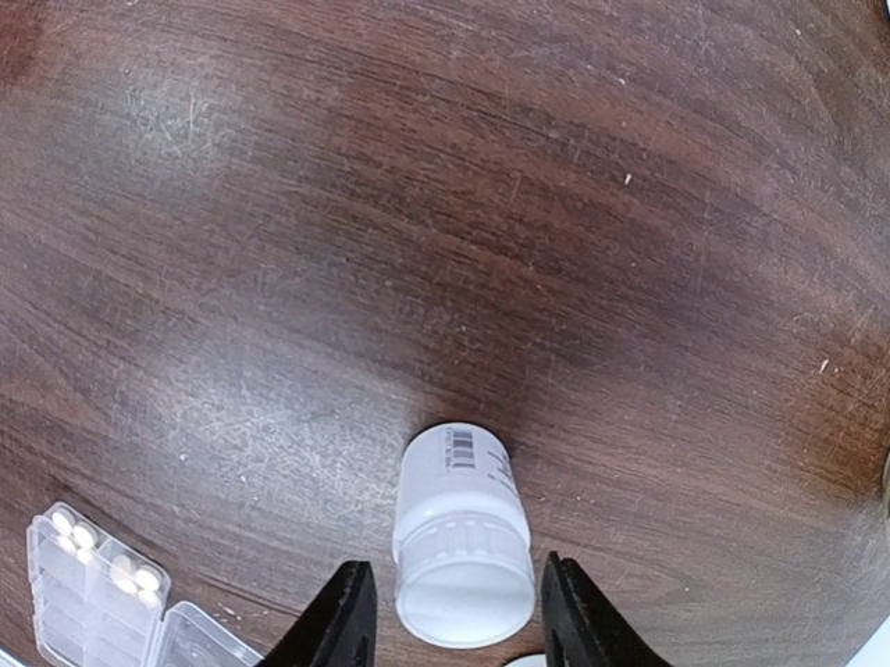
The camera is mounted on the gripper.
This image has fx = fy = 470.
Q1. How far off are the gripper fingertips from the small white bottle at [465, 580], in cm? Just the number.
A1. 0.8

